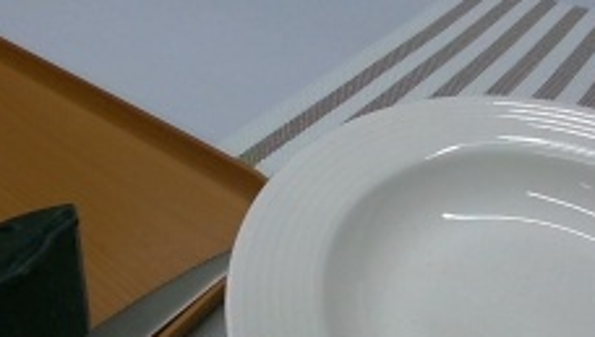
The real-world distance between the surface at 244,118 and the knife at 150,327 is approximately 14.0 centimeters.
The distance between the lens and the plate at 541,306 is 19.7 centimeters.
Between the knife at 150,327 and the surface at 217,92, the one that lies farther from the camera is the surface at 217,92.
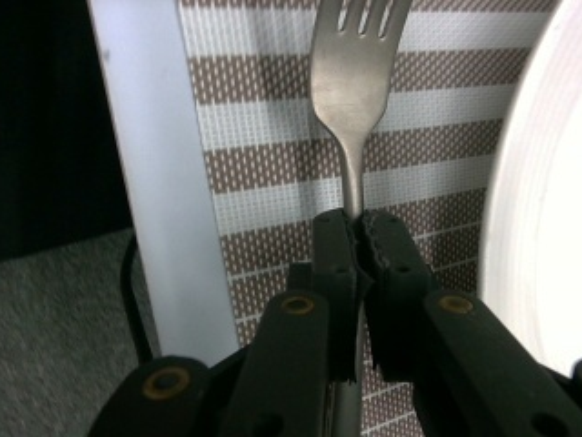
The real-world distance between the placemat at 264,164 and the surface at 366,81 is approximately 3.6 centimeters.
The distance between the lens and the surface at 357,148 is 8.6 centimeters.
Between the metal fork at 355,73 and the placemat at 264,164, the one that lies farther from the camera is the placemat.
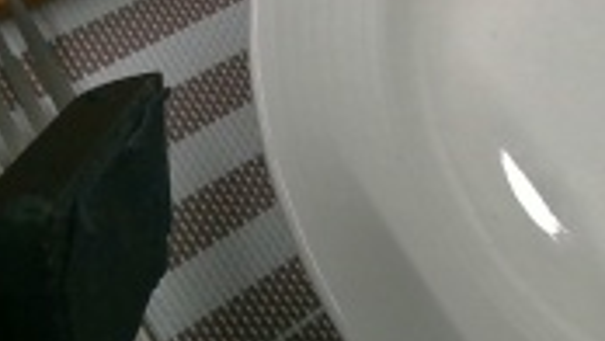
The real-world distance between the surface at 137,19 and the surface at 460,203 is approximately 8.2 centimeters.
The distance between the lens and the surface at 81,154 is 7.8 centimeters.
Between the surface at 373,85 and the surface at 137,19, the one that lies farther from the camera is the surface at 137,19.
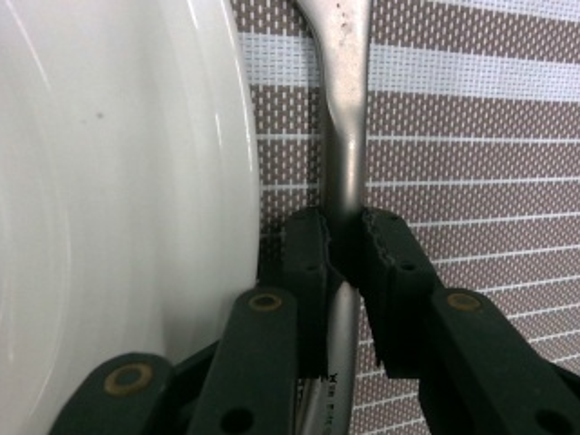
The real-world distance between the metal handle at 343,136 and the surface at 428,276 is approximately 3.7 centimeters.
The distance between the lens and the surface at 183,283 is 6.6 centimeters.
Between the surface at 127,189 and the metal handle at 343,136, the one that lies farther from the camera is the metal handle at 343,136.
